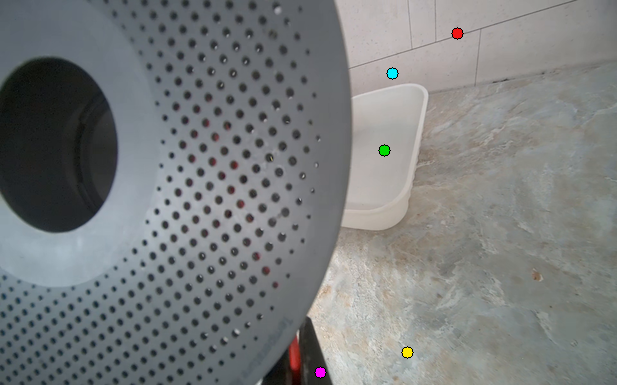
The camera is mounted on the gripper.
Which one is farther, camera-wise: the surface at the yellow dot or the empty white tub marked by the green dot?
the empty white tub marked by the green dot
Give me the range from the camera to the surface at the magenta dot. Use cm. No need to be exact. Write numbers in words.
six centimetres
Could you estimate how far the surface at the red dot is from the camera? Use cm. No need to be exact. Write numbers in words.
thirty-six centimetres
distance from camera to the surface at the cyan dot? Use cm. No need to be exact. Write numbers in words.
forty-five centimetres
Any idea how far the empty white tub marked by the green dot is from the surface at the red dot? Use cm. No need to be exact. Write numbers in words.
twenty centimetres
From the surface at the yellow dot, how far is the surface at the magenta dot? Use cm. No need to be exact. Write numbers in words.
twenty-two centimetres
